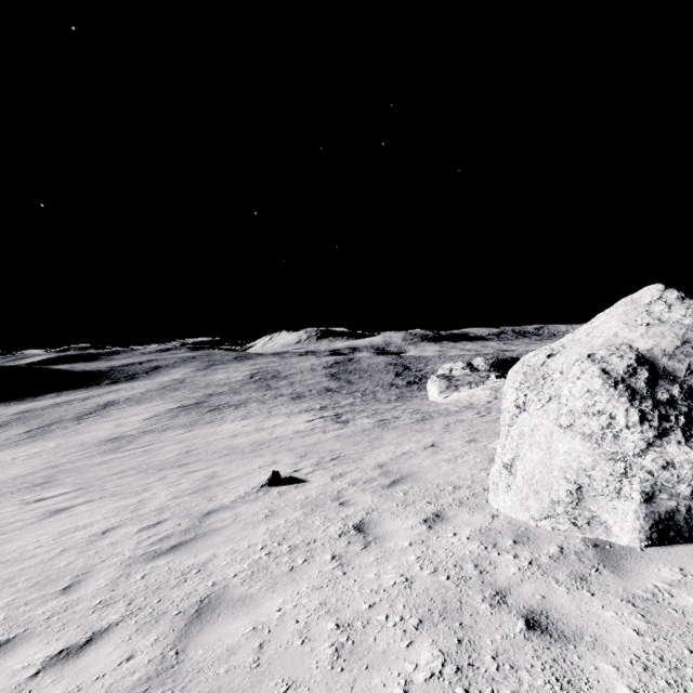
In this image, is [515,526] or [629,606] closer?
[629,606]

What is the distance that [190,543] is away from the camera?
5758 mm

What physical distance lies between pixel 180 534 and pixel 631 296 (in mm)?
8136

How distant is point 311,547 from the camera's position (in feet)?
15.2

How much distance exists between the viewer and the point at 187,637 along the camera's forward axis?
10.4ft

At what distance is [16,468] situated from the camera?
2772 cm

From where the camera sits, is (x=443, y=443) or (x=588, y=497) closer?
(x=588, y=497)

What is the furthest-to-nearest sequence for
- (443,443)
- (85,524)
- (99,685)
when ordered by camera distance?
(443,443) > (85,524) > (99,685)

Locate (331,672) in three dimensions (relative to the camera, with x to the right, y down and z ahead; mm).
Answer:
(-102, 2271, 2410)

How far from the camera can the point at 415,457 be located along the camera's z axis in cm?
922

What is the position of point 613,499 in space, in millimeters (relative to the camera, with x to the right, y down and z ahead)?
(2704, 1552, 3510)

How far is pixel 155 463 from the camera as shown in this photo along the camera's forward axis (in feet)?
54.2

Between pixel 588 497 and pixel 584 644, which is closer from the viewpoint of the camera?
pixel 584 644

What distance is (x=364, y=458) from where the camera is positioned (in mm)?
10297

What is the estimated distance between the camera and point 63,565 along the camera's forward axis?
578 cm

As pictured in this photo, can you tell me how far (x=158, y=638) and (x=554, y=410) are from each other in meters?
4.87

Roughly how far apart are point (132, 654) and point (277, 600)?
129 centimetres

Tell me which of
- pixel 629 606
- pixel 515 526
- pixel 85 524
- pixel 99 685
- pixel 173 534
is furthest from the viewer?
pixel 85 524

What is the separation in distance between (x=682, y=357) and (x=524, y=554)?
2.68 meters

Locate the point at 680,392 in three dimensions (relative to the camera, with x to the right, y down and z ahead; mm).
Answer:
(3370, 464, 3496)

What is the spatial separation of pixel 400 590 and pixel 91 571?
16.4ft

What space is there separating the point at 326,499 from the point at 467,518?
10.1ft

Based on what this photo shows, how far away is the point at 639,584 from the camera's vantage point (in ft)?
8.82
